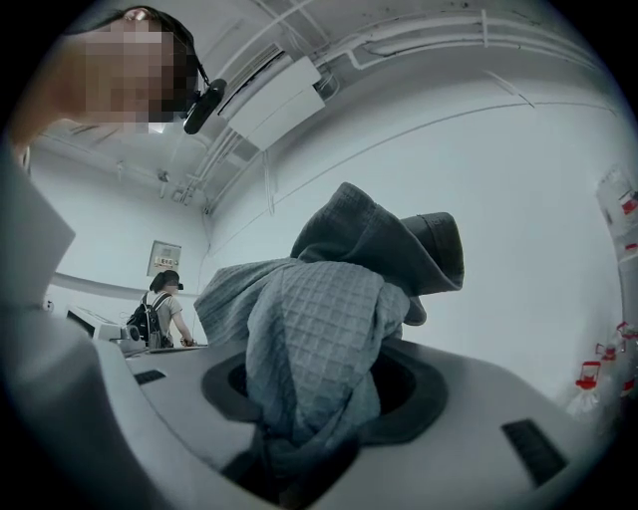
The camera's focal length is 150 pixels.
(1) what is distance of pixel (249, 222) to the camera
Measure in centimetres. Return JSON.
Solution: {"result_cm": 168.7}
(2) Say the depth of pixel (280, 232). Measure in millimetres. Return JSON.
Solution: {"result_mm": 1313}
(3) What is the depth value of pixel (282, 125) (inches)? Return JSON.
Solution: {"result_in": 50.4}
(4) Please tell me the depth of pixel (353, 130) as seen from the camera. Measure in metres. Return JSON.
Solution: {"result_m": 1.121}
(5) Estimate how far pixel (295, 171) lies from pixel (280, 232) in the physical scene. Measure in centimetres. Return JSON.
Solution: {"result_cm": 67.7}
